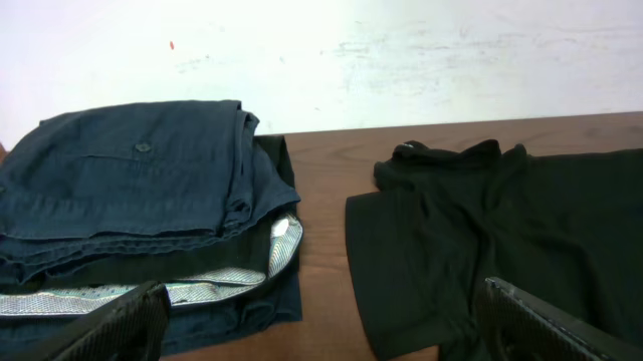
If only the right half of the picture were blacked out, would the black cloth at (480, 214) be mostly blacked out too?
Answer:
yes
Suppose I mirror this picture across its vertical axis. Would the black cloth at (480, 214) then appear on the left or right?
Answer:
left
